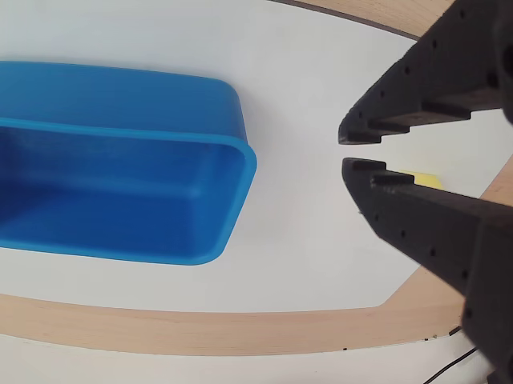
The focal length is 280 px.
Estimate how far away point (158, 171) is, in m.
0.27
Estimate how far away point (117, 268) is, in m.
0.36
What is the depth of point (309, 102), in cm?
24.2
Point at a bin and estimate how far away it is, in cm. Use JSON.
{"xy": [121, 168], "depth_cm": 26.7}
